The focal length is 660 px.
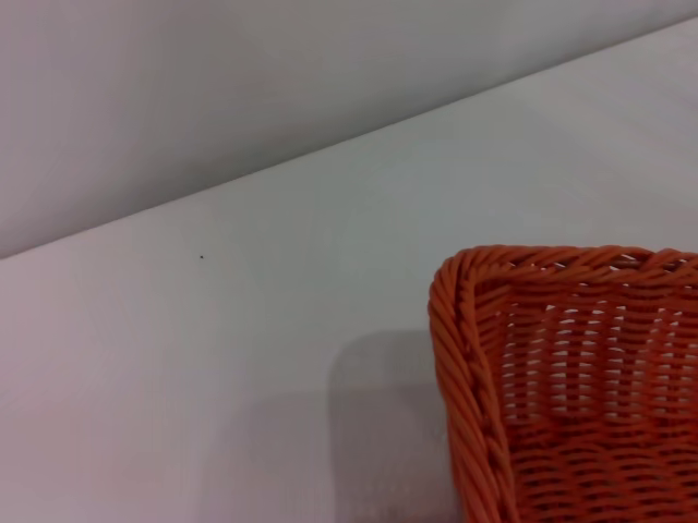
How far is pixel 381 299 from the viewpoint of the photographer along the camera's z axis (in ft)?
1.164

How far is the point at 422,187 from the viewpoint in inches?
16.31

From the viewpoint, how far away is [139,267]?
36.3 centimetres

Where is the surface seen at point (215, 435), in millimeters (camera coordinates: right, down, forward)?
(-57, 77, 301)

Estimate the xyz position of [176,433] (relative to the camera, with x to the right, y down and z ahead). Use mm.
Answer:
(-75, 76, 301)

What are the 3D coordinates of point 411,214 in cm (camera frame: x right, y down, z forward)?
(4.2, -3.0, 39.8)

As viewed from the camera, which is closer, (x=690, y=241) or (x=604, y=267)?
(x=604, y=267)

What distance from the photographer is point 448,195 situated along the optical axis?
41.1 centimetres

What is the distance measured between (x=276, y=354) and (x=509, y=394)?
0.114 meters

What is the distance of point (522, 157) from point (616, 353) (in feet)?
0.602

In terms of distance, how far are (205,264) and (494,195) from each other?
18.3 cm

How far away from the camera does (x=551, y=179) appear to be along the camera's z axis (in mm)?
435

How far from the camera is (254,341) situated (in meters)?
0.333

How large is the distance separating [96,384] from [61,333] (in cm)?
3.8

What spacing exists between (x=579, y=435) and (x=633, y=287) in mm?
76

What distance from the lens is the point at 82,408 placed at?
30.9cm

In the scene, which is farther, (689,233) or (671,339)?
(689,233)

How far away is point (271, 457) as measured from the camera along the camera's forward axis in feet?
0.966

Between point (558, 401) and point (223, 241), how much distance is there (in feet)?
0.644

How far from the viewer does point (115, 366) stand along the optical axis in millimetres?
323
